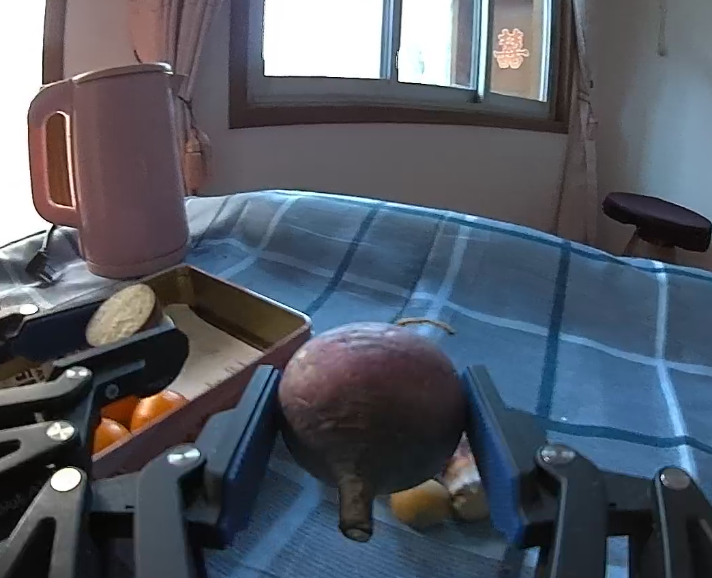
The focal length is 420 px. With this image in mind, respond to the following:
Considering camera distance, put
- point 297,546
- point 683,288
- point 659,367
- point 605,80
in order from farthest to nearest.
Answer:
point 605,80, point 683,288, point 659,367, point 297,546

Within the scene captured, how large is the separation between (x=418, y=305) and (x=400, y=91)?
135.6 centimetres

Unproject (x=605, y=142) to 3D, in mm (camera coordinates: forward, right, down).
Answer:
(2134, 1550, -897)

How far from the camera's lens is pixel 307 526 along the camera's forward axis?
176mm

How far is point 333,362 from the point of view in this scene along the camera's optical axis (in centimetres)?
10.0

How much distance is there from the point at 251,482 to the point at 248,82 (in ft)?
4.085

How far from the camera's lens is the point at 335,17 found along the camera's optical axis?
1.241m

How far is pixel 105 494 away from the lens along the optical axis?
0.219 feet

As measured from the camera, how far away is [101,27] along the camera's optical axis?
2.572ft

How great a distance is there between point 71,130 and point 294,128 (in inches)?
37.59

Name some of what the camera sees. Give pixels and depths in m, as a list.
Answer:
- round purple root (374, 408): 0.092 m

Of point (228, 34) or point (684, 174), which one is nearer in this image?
point (228, 34)

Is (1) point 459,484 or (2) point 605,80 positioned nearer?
(1) point 459,484

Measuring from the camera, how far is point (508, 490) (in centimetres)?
7.0

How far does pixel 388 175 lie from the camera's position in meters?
1.520

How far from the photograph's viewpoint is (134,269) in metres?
0.415

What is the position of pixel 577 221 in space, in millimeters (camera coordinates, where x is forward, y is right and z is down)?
(2214, 1317, -393)

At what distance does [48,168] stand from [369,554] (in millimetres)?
533
